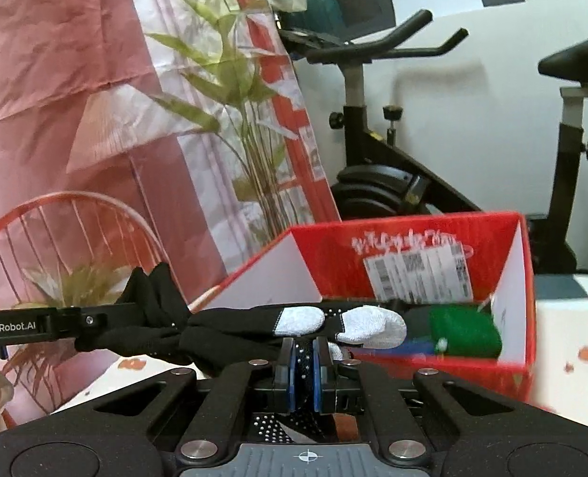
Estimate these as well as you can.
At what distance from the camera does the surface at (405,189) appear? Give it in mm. about 910 mm
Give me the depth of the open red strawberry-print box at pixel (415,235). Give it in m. about 0.386 m
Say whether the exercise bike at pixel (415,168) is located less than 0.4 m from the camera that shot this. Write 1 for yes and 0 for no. 0
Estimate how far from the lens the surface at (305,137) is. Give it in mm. about 876 mm
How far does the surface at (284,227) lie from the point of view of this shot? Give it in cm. about 83.9 cm
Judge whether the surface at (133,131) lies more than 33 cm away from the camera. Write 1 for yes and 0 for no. 1
